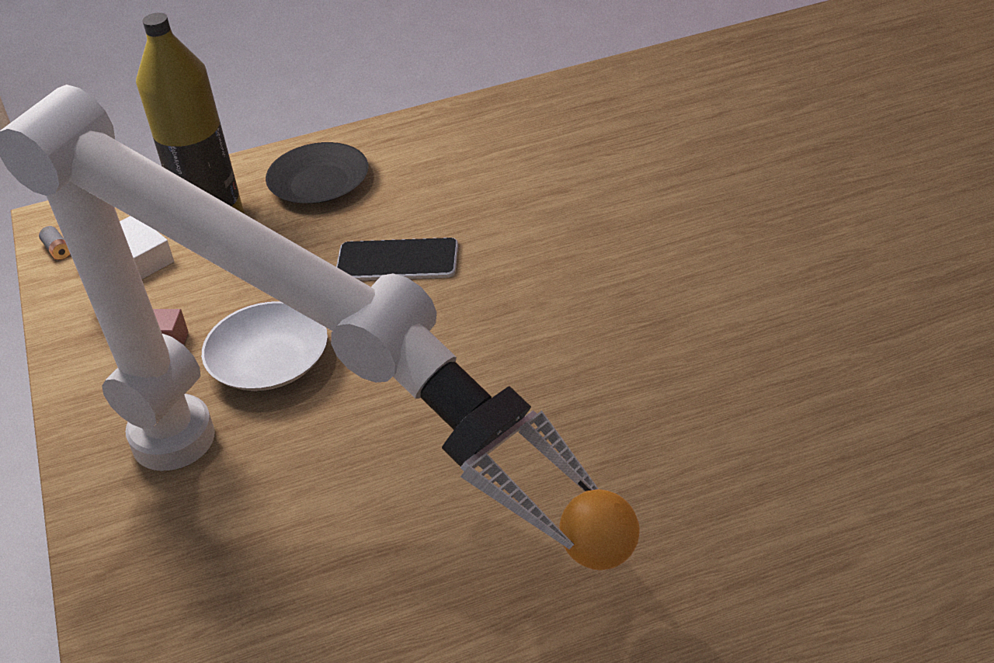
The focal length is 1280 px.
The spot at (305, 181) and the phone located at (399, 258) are 0.24 metres apart.
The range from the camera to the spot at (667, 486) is 1.36 metres.
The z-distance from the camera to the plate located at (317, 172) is 1.83 metres.
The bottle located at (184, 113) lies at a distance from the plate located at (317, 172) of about 0.27 metres.
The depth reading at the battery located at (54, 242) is 1.72 metres.
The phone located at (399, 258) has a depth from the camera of 1.66 metres.
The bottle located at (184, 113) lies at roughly 1.60 metres from the camera.
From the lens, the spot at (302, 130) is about 3.11 metres away.
